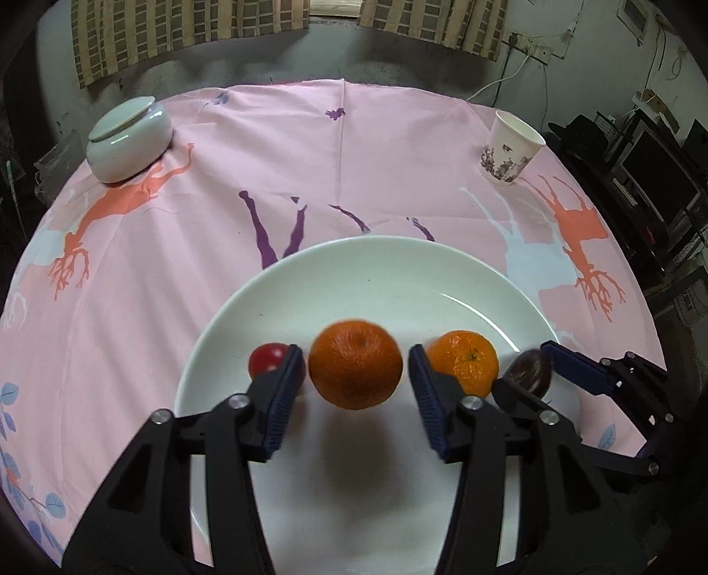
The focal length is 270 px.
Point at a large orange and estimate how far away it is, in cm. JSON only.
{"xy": [355, 364], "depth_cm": 10.4}
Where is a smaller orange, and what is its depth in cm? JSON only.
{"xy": [463, 363], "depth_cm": 13.3}
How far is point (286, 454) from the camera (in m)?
0.130
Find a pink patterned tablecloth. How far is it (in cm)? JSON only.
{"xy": [310, 155], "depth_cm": 28.3}
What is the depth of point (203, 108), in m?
0.343
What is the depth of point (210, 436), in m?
0.058
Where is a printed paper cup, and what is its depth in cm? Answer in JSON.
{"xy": [511, 148], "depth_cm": 25.1}
